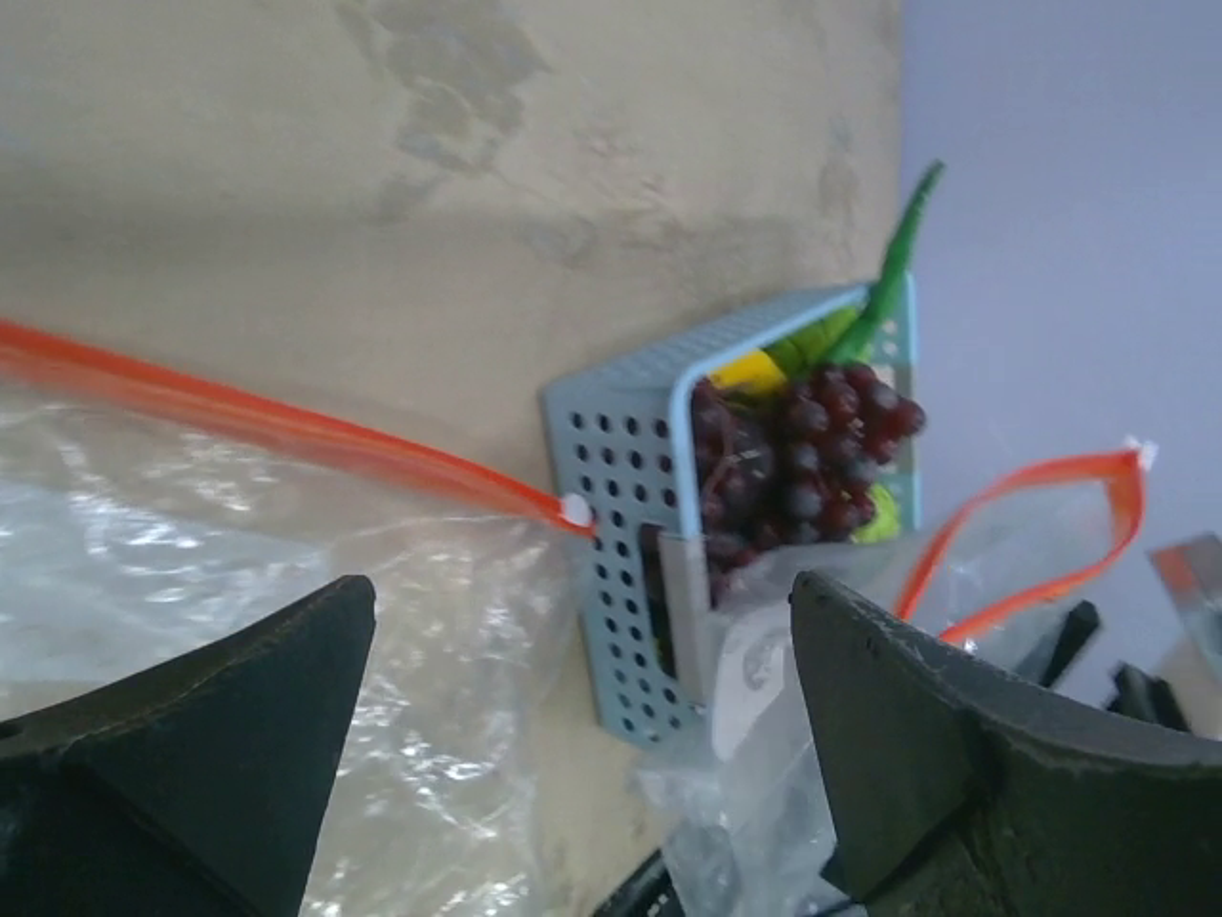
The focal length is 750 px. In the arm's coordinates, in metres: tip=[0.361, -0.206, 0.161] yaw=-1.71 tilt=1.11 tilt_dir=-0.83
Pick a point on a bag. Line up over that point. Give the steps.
Bag: pixel (176, 505)
Spot straight below the gripper: (235, 523)
Error right in the image ≈ -0.018 m
Error up in the image ≈ 0.008 m
Image right, in the arm's axes = (cos(yaw), sin(yaw)) = (cos(-1.71), sin(-1.71)) = (-0.139, -0.990)
Image up, in the arm's axes = (-sin(yaw), cos(yaw)) = (0.990, -0.139)
Move = error right · image right + error up · image up = -0.018 · (-0.139, -0.990) + 0.008 · (0.990, -0.139) = (0.010, 0.017) m
Target = tip + move = (0.361, -0.206) + (0.010, 0.017) = (0.371, -0.189) m
Length of the move = √(0.010² + 0.017²) = 0.01972 m
Lined up before the move (within 0.02 m)? 0.01972 < 0.02, so yes
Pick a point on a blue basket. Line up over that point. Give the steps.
Blue basket: pixel (617, 415)
Spot straight below the gripper: (235, 523)
Error right in the image ≈ 0.132 m
Error up in the image ≈ 0.035 m
Image right, in the arm's axes = (cos(yaw), sin(yaw)) = (cos(-1.71), sin(-1.71)) = (-0.139, -0.990)
Image up, in the arm's axes = (-sin(yaw), cos(yaw)) = (0.990, -0.139)
Move = error right · image right + error up · image up = 0.132 · (-0.139, -0.990) + 0.035 · (0.990, -0.139) = (0.016, -0.136) m
Target = tip + move = (0.361, -0.206) + (0.016, -0.136) = (0.377, -0.342) m
Length of the move = √(0.016² + (-0.136)²) = 0.137 m
Lined up before the move (within 0.02 m)? 0.137 ≥ 0.02, so no
